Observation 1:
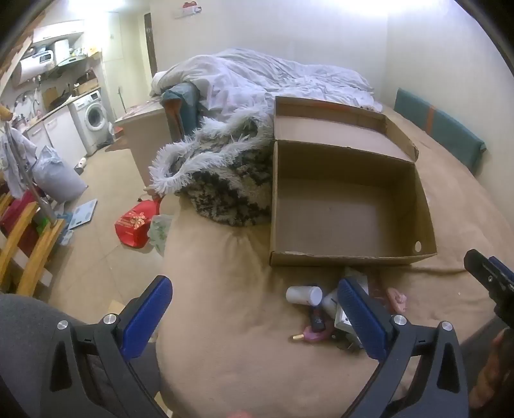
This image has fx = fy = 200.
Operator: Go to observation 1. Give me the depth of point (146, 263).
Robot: Approximately 83.3 centimetres.
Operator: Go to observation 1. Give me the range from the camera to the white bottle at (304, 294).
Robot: Approximately 25.0 centimetres.
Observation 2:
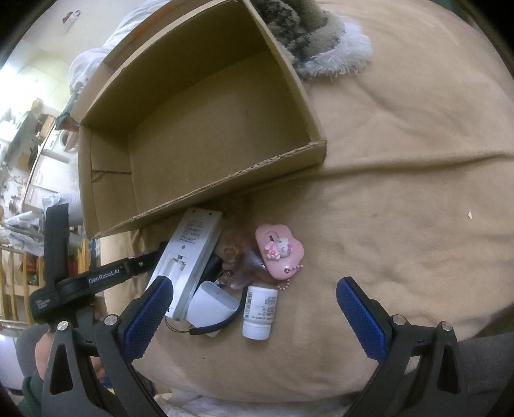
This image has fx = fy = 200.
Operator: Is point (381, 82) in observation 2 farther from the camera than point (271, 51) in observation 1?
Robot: No.
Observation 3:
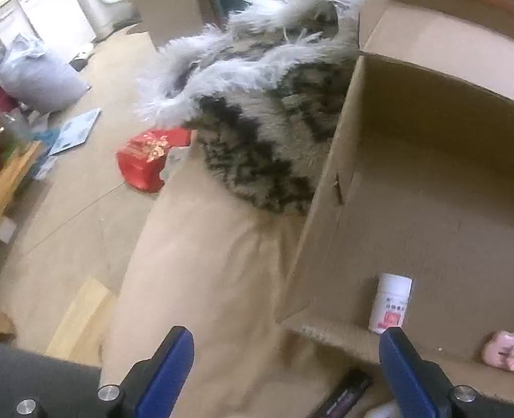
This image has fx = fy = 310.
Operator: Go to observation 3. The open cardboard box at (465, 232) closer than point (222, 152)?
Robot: Yes.
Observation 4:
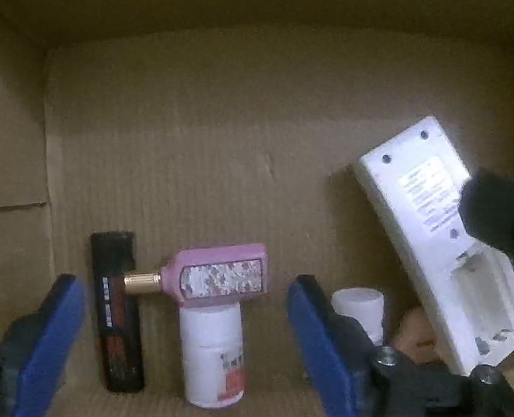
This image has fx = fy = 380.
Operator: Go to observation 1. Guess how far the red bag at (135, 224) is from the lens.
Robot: Approximately 88.5 centimetres.
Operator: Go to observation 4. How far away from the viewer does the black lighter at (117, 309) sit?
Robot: Approximately 15.7 centimetres.
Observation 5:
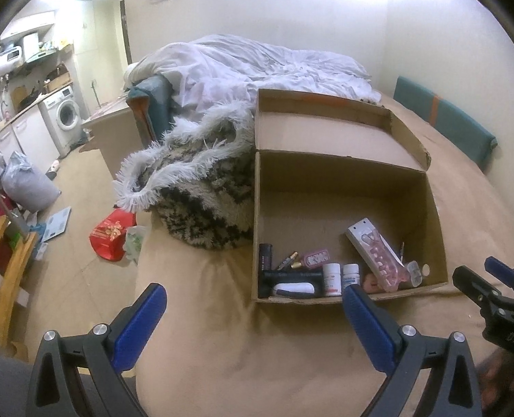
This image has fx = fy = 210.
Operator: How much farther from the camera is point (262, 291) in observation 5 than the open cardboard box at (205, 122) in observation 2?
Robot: 3.9 centimetres.
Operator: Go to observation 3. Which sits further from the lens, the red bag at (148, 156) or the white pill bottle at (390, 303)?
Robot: The red bag.
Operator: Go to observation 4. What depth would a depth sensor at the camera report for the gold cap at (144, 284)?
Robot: Approximately 15.4 centimetres.
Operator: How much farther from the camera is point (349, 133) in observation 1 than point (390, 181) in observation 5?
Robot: 4.7 centimetres.
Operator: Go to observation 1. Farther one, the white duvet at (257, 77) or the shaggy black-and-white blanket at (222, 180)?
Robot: The white duvet.
